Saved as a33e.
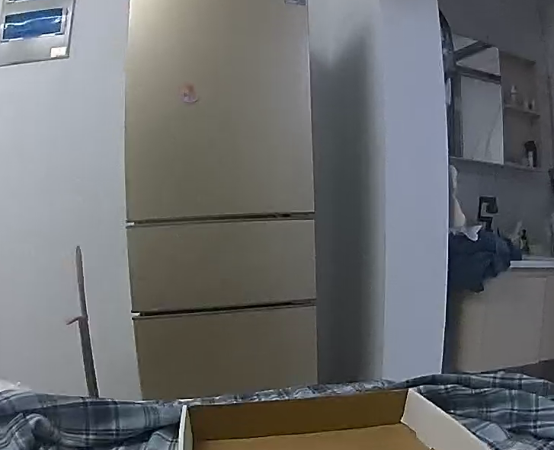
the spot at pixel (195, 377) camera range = 4 ft.
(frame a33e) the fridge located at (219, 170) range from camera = 4 ft.
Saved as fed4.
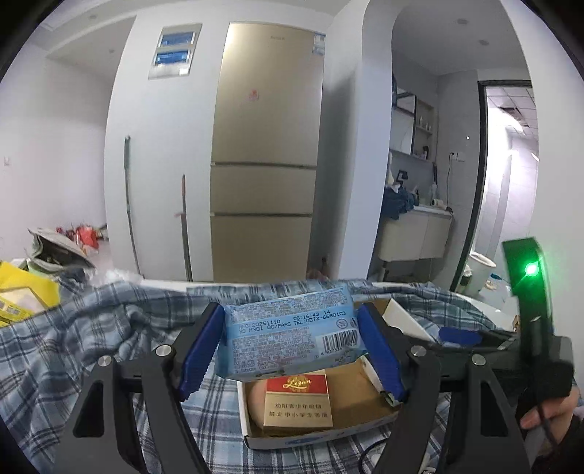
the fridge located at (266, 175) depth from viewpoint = 3 ft.
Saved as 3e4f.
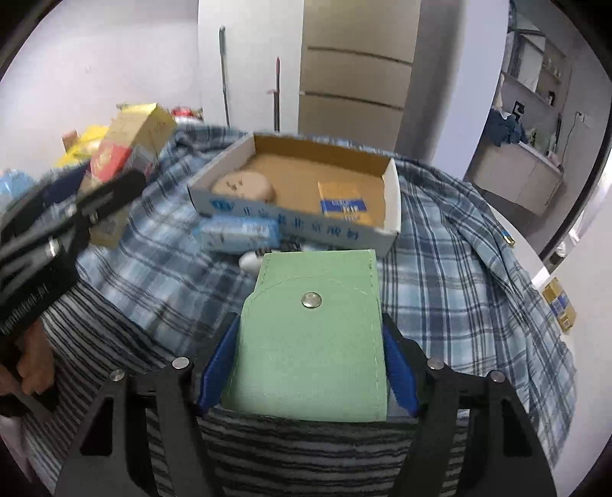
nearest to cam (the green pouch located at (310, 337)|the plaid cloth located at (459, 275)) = The green pouch.
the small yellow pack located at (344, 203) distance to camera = 1 ft.
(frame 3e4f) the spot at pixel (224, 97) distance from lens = 5 ft.
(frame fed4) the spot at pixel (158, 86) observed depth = 4 ft.
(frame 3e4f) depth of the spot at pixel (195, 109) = 8 ft.
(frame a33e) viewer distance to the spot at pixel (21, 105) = 5 ft.
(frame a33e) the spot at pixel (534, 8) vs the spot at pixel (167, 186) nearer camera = The spot at pixel (167, 186).
